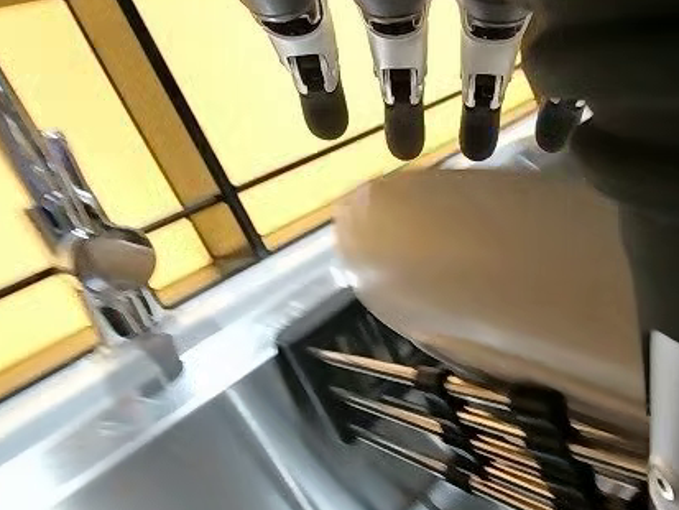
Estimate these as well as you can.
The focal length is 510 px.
Estimate the camera's range to the spot at pixel (674, 186). (Unit: inches)

2.2 inches

The spot at pixel (632, 377) or the spot at pixel (561, 387), farther from camera?

the spot at pixel (561, 387)

Figure out the depth difference between the spot at pixel (495, 242) and the closer spot at pixel (477, 60)
(Unit: inches)

1.0 inches

From this vantage point, how far off is the spot at pixel (623, 319), in inches?

6.1 inches

